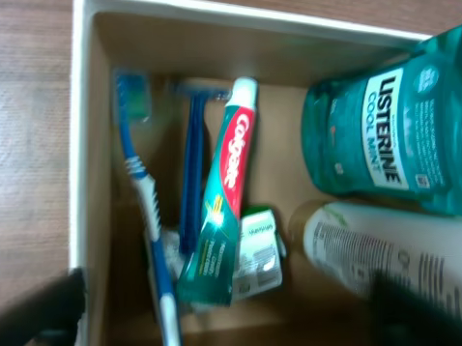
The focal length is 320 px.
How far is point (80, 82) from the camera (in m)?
0.112
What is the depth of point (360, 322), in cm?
24.5
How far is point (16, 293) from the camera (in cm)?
19.6
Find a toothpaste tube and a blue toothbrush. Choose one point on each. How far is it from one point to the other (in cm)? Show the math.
Toothpaste tube: pixel (204, 282), depth: about 18.3 cm
Blue toothbrush: pixel (155, 243), depth: about 17.9 cm
Gap across the image: about 3.7 cm
Depth gap = 18.3 - 17.9 = 0.4 cm
Straight-line distance = sqrt(gap across the image^2 + depth gap^2) = sqrt(3.7^2 + 0.4^2) = 3.7 cm
